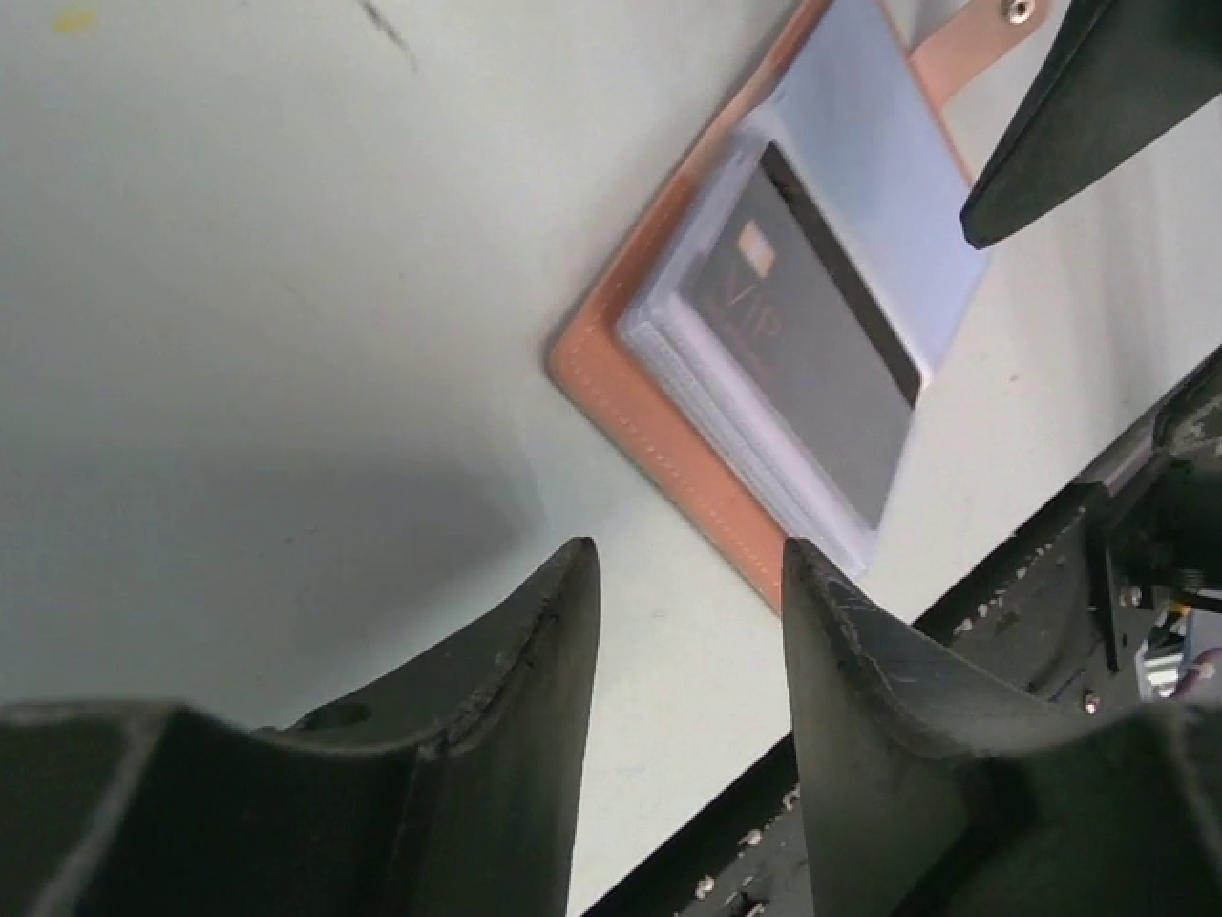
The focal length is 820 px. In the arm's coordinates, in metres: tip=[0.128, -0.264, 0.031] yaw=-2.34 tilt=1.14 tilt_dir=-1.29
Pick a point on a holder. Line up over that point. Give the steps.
Holder: at (879, 153)
Where the gripper would land: (599, 552)
Error right in the image: about 0.084 m
Error up in the image: about 0.101 m
Image right, in the arm's axes = (cos(yaw), sin(yaw)) = (cos(-2.34), sin(-2.34)) = (-0.696, -0.718)
Image up, in the arm's axes = (-sin(yaw), cos(yaw)) = (0.718, -0.696)
Move = error right * image right + error up * image up = 0.084 * (-0.696, -0.718) + 0.101 * (0.718, -0.696) = (0.014, -0.131) m
Target = tip + move = (0.128, -0.264) + (0.014, -0.131) = (0.142, -0.395) m
Distance to move = sqrt(0.014^2 + (-0.131)^2) = 0.132 m
Lined up before the move (within 0.02 m)? 0.132 >= 0.02, so no
